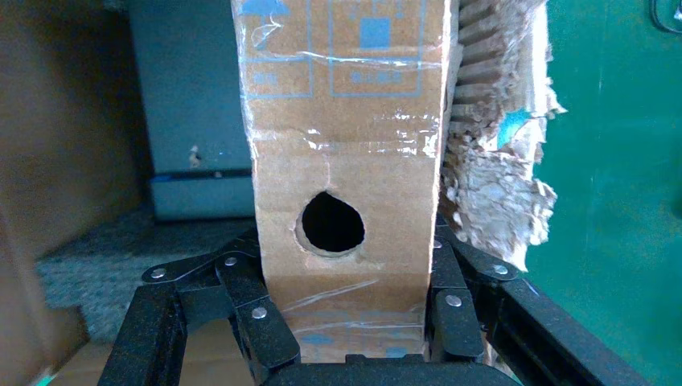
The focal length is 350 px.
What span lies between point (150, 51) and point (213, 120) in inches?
2.77

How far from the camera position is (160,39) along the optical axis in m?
0.278

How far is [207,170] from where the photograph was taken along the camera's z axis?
308 mm

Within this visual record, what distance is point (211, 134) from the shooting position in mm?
301

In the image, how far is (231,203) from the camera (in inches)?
12.16

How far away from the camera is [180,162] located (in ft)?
1.002

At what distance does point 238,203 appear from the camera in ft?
1.013

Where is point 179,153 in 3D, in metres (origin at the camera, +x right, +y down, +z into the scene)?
(-0.142, -0.037, 0.304)

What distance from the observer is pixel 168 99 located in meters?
0.291

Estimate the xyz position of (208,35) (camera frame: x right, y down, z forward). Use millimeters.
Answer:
(-108, -130, 280)

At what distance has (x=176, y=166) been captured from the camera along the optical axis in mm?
306

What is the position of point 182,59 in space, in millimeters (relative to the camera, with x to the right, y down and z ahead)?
(-130, -112, 283)

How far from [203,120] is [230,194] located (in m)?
0.067

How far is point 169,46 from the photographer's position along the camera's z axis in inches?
11.02
